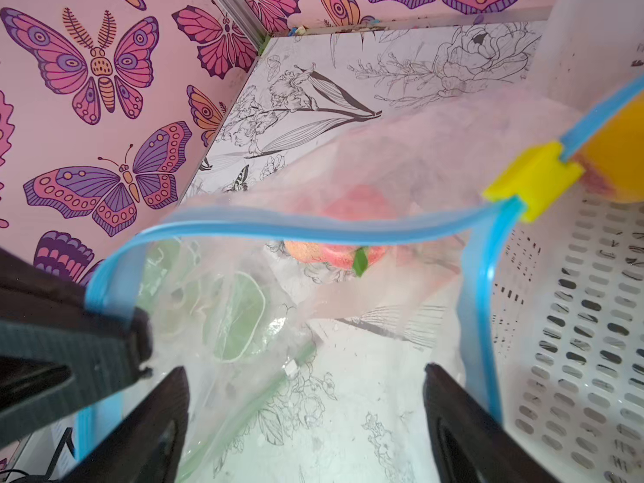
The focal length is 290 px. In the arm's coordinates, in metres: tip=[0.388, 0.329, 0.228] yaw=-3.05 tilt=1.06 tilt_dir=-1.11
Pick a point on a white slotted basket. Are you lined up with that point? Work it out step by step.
White slotted basket: at (609, 326)
Going straight down, the gripper lands at: (439, 385)
Error right in the image ≈ 0.122 m
Error up in the image ≈ 0.036 m
Image right, in the arm's axes = (cos(yaw), sin(yaw)) = (cos(-3.05), sin(-3.05)) = (-0.996, -0.091)
Image up, in the arm's axes = (-sin(yaw), cos(yaw)) = (0.091, -0.996)
Move = error right * image right + error up * image up = 0.122 * (-0.996, -0.091) + 0.036 * (0.091, -0.996) = (-0.118, -0.047) m
Goal = tip + move = (0.388, 0.329) + (-0.118, -0.047) = (0.270, 0.282) m
Length of the move = sqrt((-0.118)^2 + (-0.047)^2) = 0.127 m
Lined up (within 0.02 m)? 0.127 >= 0.02, so no
